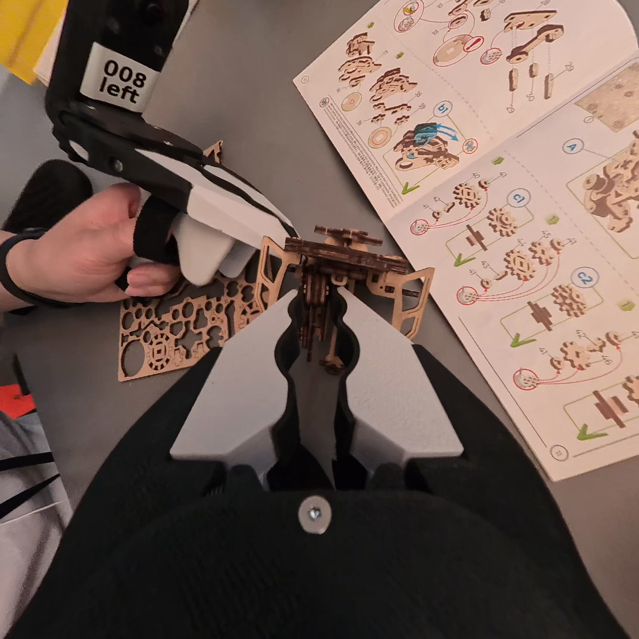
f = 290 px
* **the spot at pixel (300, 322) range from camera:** 13.2 cm
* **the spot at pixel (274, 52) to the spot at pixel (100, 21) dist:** 14.2 cm
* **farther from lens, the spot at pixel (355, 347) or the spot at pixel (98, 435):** The spot at pixel (98, 435)
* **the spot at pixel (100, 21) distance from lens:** 14.2 cm
